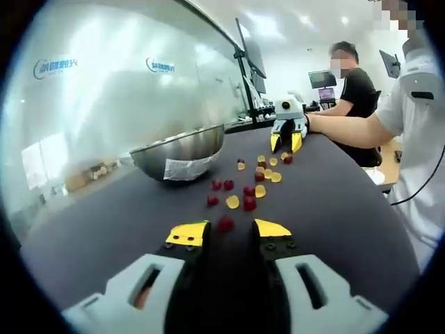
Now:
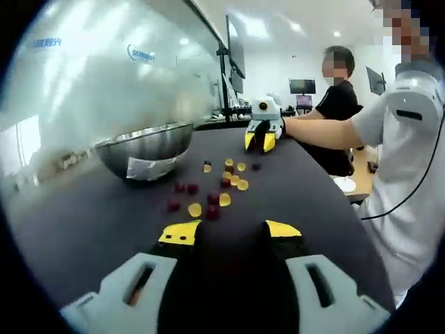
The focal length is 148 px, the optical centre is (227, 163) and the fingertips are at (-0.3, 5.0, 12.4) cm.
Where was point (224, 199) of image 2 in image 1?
[259, 191]
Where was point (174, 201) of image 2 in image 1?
[212, 196]
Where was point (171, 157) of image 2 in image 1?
[206, 157]
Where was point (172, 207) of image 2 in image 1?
[210, 201]
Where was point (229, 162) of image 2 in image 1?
[261, 158]
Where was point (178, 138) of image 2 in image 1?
[211, 138]
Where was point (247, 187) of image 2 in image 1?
[281, 179]
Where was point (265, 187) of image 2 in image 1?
[297, 179]
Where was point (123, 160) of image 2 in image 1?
[159, 162]
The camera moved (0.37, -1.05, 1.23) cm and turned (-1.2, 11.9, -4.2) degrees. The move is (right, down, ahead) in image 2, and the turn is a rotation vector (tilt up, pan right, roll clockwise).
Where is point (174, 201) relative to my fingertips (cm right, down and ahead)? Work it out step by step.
In image 1: (212, 196)
Lens distortion: small
Without the rotation = (212, 196) rotated by (1.2, -11.9, 4.2) degrees = (178, 192)
Shift in y = 192 - 201 = -9 px, too small to triangulate
Depth by eye ≈ 17.5 cm
Right of the camera ≈ -6.7 cm
Down from the camera ≈ 4.8 cm
Offset = (right, down, depth) - fingertips = (-6.7, 4.8, 17.5) - (-0.3, 5.0, 12.4) = (-6.4, -0.2, 5.1) cm
Between the fingers? no
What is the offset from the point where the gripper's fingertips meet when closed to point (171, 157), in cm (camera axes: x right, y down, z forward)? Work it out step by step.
In image 1: (206, 157)
Lens distortion: small
Without the rotation = (206, 157) rotated by (1.2, -11.9, 4.2) degrees = (174, 151)
Shift in y = 151 - 157 = -6 px, too small to triangulate
Depth by eye ≈ 21.8 cm
Right of the camera ≈ -8.7 cm
Down from the camera ≈ -0.9 cm
Offset = (right, down, depth) - fingertips = (-8.7, -0.9, 21.8) - (-0.3, 5.0, 12.4) = (-8.4, -5.9, 9.4) cm
Between the fingers? no
